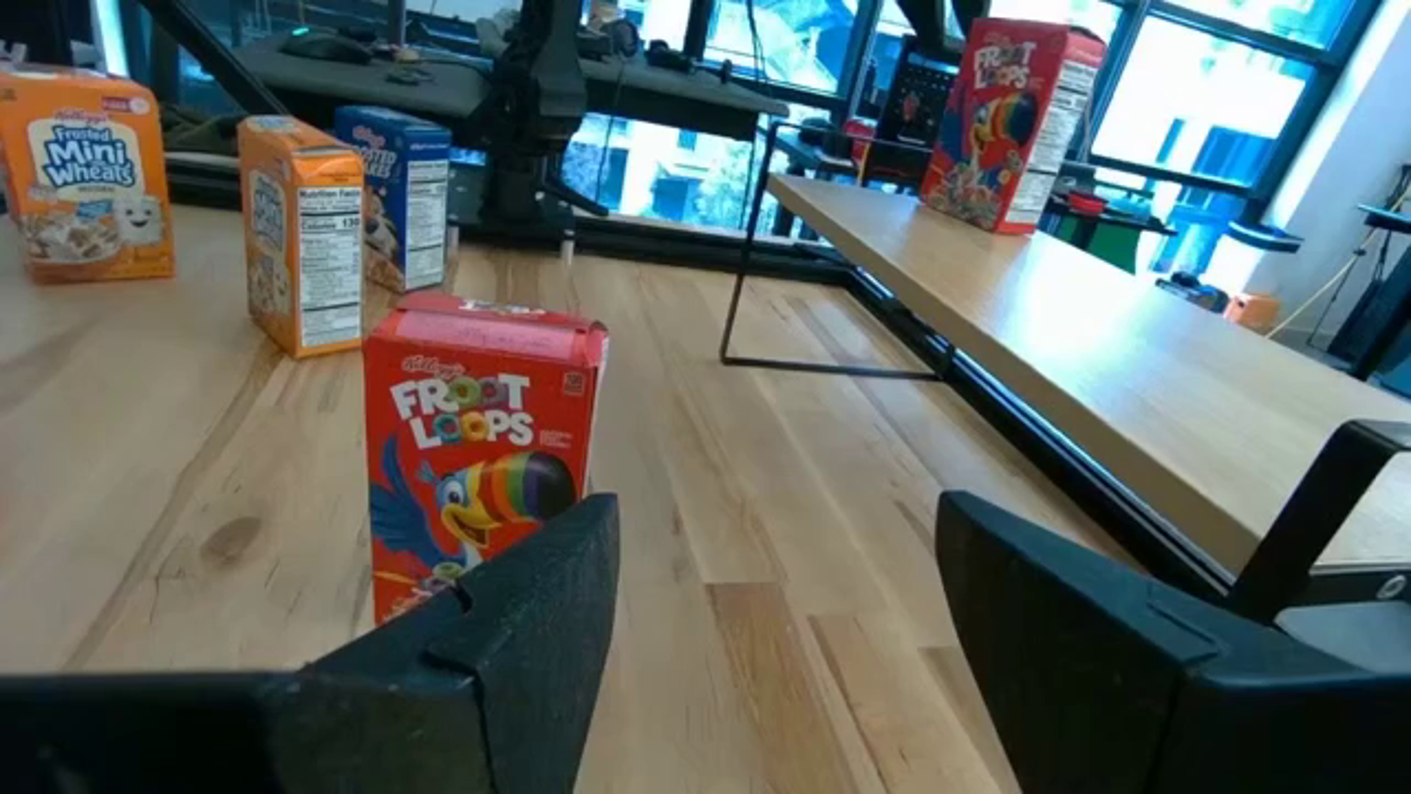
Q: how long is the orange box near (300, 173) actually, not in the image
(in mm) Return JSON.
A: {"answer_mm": 135}
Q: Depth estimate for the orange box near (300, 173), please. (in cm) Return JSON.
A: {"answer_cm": 38.2}
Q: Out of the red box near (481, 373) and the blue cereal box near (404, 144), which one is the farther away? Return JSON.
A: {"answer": "blue cereal box"}
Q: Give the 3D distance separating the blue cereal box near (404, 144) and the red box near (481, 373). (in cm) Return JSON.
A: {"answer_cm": 35.3}
